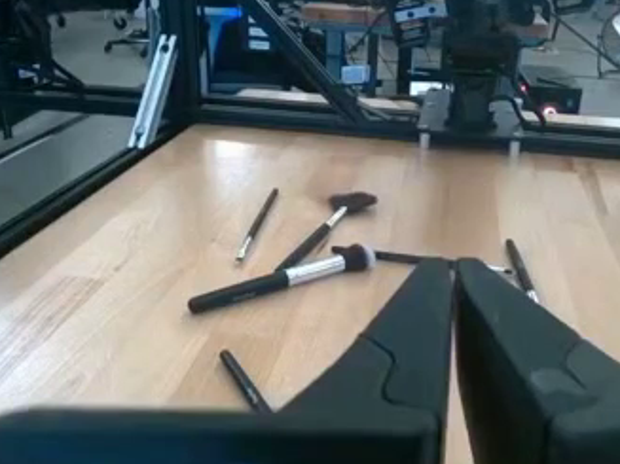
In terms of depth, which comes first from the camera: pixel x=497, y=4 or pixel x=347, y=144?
Pretty sure it's pixel x=497, y=4.
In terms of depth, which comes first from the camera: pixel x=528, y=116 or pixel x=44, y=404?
Pretty sure it's pixel x=44, y=404.
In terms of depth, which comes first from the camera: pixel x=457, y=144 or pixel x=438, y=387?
Pretty sure it's pixel x=438, y=387.
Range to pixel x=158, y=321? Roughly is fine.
Somewhere near 16 inches.
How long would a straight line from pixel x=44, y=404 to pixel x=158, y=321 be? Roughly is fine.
It comes to 3 inches.
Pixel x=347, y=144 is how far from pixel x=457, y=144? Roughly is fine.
My estimate is 5 inches.
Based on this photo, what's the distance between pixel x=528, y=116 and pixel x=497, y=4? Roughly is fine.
My estimate is 10 inches.
